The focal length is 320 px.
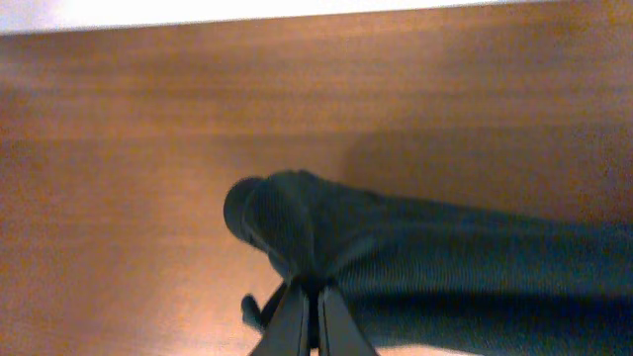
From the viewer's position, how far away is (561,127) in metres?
0.350

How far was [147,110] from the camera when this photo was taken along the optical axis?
1.303ft

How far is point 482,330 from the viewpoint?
0.944 ft

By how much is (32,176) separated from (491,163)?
553 millimetres

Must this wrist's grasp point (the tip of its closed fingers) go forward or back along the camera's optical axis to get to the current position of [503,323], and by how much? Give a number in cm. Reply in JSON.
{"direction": "forward", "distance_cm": 19.3}

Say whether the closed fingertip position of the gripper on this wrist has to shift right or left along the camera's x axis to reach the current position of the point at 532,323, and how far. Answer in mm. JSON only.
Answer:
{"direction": "right", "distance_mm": 197}

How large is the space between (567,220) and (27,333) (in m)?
0.625

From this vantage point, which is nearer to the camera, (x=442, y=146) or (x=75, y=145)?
(x=442, y=146)

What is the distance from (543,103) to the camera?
35.5 cm

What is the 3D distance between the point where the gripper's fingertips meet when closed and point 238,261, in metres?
0.289

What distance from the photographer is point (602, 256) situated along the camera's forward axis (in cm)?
30.3

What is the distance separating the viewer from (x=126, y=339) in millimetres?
365

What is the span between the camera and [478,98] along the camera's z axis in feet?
1.189

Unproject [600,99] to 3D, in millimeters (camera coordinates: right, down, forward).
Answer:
(313, -88, 350)

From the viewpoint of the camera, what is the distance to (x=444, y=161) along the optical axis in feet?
1.173

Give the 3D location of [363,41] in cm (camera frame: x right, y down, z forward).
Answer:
(5.5, -16.5, 38.3)

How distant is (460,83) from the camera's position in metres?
0.366

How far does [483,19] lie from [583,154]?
18.9 cm

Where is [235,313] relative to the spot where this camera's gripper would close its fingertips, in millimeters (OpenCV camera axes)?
(-90, 117, 262)

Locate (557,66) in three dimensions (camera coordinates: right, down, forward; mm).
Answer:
(271, -126, 358)

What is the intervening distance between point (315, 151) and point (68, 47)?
14.04 inches

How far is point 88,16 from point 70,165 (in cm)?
18.8

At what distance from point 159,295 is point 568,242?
0.438 meters

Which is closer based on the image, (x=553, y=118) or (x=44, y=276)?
(x=553, y=118)
